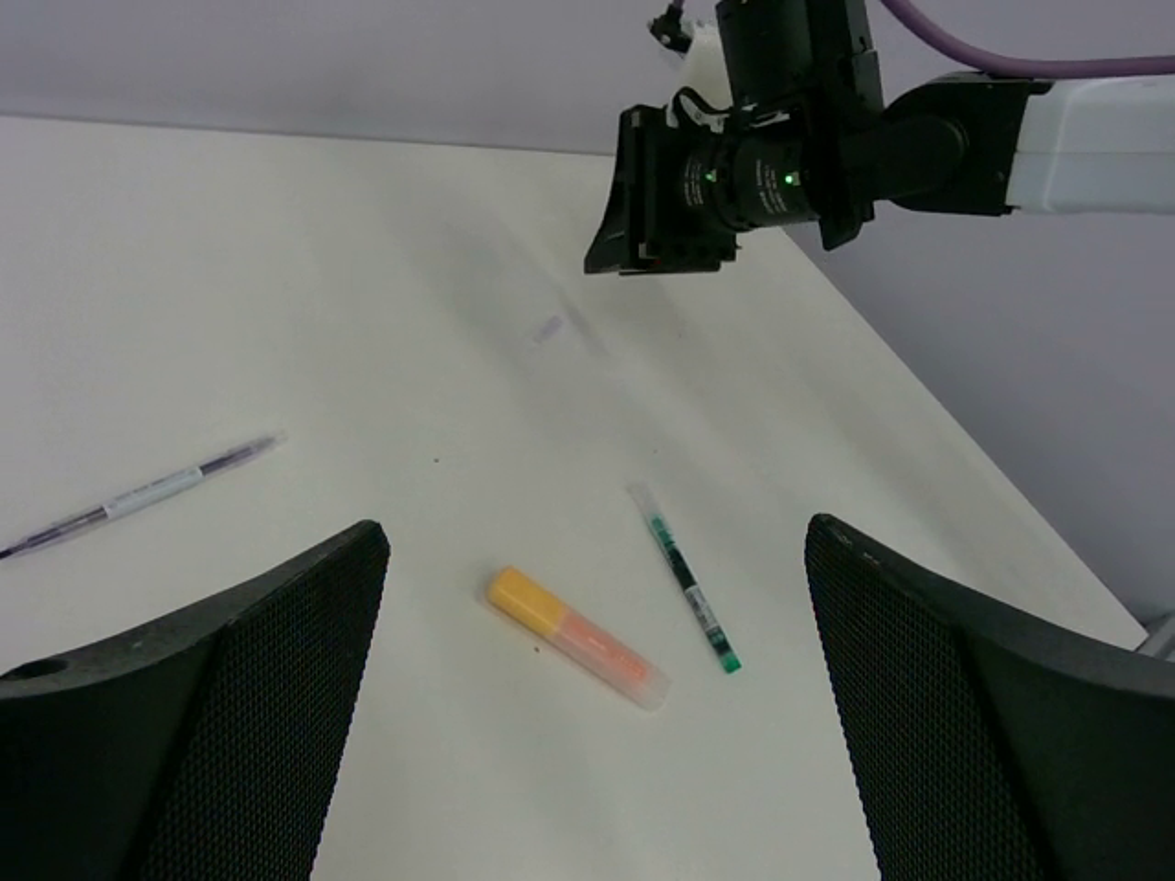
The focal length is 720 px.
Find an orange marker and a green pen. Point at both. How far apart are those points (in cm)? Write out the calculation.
Orange marker: at (516, 595), depth ≈ 40.6 cm
Green pen: at (637, 490), depth ≈ 51.4 cm
Difference in the image plane ≈ 9.1 cm
Depth difference = 51.4 - 40.6 = 10.8 cm
Distance = √(difference in the image plane² + depth difference²) = √(9.1² + 10.8²) = 14.1 cm
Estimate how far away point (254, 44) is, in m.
0.566
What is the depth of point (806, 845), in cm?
39.6
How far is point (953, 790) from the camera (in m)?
0.087
